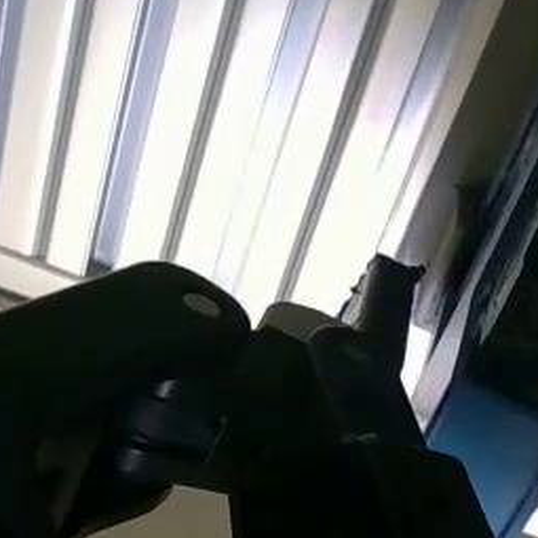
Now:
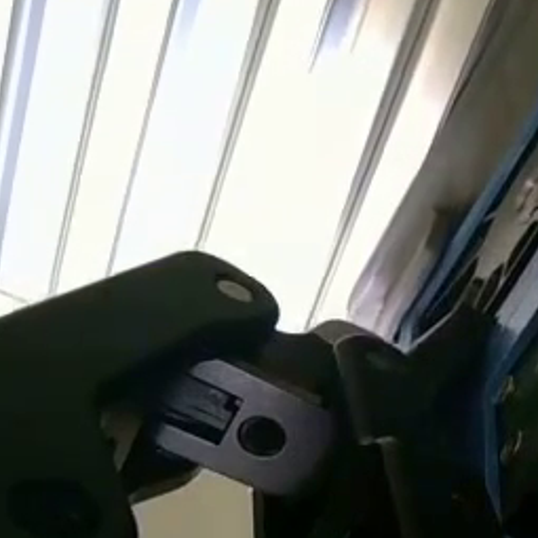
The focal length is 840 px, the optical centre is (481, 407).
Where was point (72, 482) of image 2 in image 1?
on the gripper
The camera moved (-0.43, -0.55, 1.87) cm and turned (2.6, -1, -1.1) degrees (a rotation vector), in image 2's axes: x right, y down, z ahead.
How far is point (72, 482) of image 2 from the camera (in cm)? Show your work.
Same point in image 1: it moves with the camera, so can't triangulate
Depth by eye: about 7.4 cm
